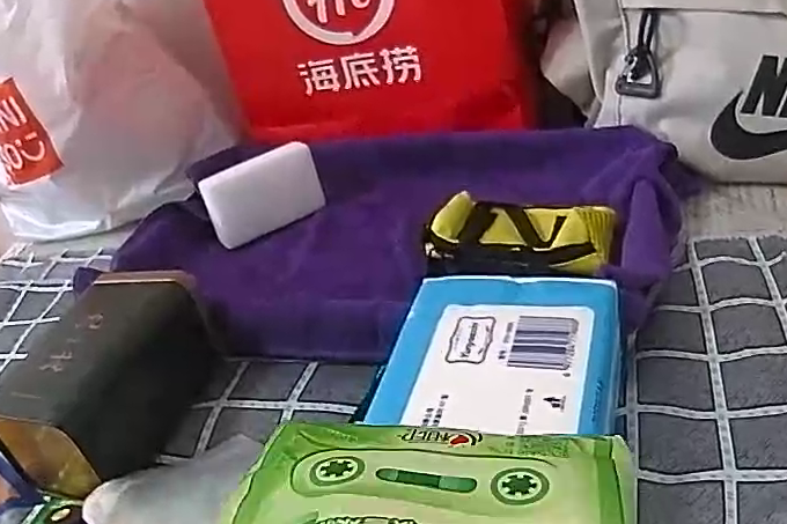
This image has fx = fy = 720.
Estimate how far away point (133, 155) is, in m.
0.520
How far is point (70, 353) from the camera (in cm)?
33.1
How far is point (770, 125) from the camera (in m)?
0.410
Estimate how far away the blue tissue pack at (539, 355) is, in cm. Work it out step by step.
Real size ≈ 9.1 cm
Endpoints: (391, 354), (621, 357)
Size in the image = √((621 - 391)² + (357 - 354)²) = 230 px
Distance = focal length × real size / size in the image = 720 × 9.1 / 230 = 28.5 cm
